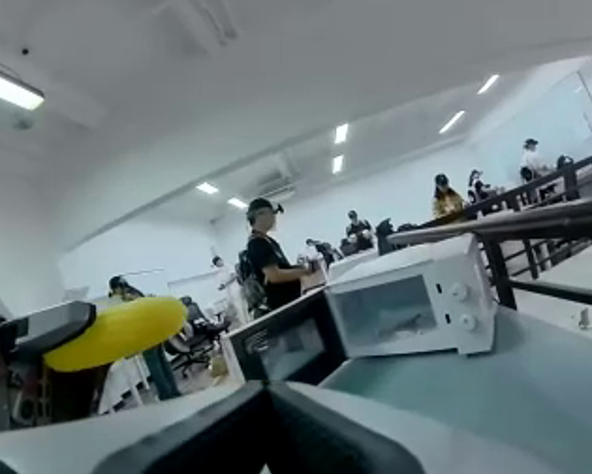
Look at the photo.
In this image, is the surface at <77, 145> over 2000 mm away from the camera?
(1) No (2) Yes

2

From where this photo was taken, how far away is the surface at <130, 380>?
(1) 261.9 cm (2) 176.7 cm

1

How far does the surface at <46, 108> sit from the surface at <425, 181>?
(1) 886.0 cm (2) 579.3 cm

2

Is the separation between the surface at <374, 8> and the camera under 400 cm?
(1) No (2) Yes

2

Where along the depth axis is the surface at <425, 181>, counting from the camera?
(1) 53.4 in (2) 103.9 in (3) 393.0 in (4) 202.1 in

4

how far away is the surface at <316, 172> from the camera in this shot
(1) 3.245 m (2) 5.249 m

2

